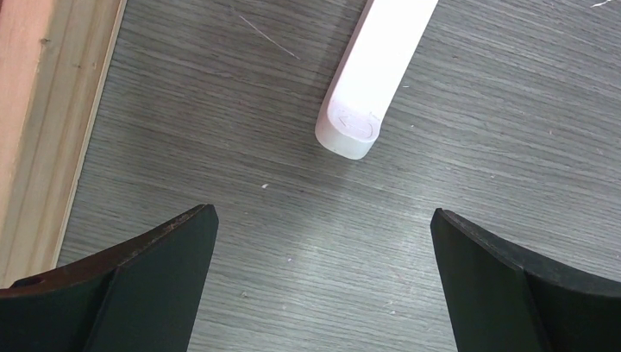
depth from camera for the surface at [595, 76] About 20.5 centimetres
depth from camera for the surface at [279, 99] About 19.9 centimetres
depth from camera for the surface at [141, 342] About 9.4 centimetres
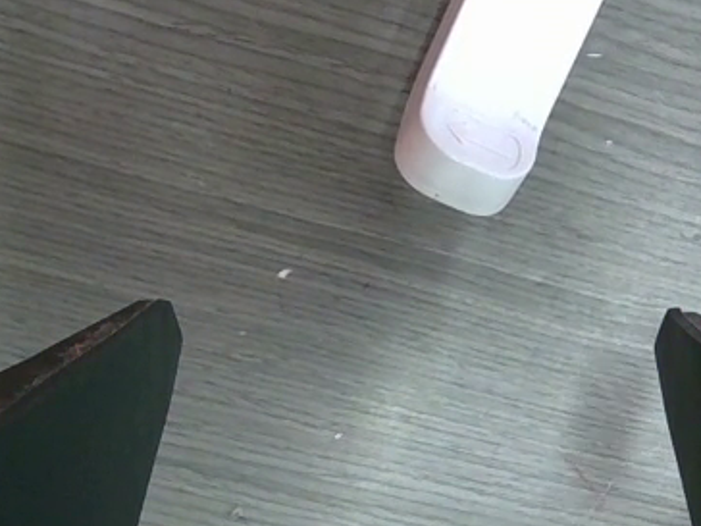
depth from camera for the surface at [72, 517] About 11.3 centimetres
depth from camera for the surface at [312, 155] About 20.5 centimetres
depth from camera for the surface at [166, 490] About 22.3 centimetres
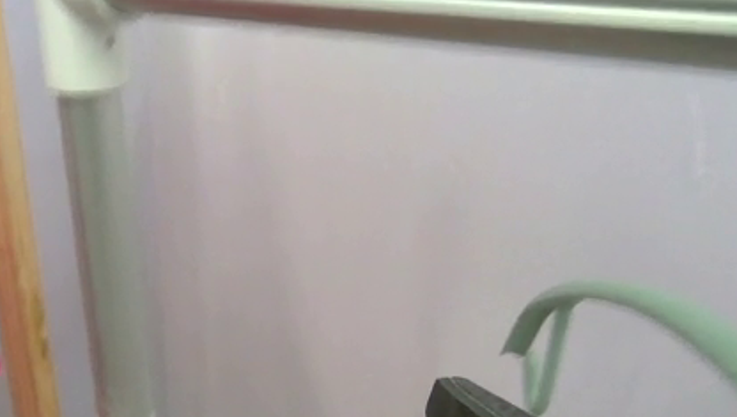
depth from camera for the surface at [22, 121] About 64.1 centimetres
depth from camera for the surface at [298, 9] About 16.8 centimetres
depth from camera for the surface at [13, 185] About 46.9 centimetres
